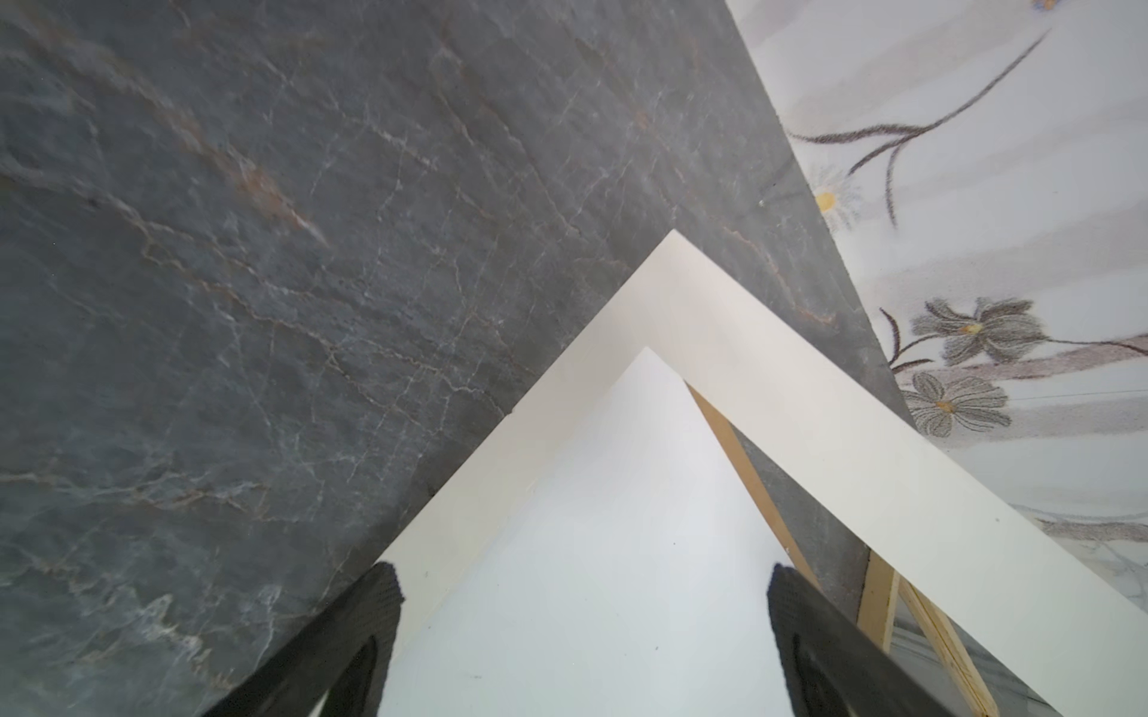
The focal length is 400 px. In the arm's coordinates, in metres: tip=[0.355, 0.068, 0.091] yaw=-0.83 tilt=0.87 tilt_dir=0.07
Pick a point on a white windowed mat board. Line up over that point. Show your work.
White windowed mat board: pixel (1058, 625)
Spot straight below the gripper: (469, 529)
Error right in the picture ≈ 0.206 m
Error up in the picture ≈ -0.042 m
Picture right, in the arm's axes = (cos(yaw), sin(yaw)) = (cos(-0.83), sin(-0.83)) = (0.675, -0.738)
Picture up, in the arm's axes = (-sin(yaw), cos(yaw)) = (0.738, 0.675)
Move = error right × picture right + error up × picture up = 0.206 × (0.675, -0.738) + (-0.042) × (0.738, 0.675) = (0.108, -0.180) m
Target = tip + move = (0.355, 0.068) + (0.108, -0.180) = (0.463, -0.112) m
Length of the move = √(0.108² + (-0.180)²) = 0.210 m
Lined up before the move (within 0.02 m)? 0.210 ≥ 0.02, so no
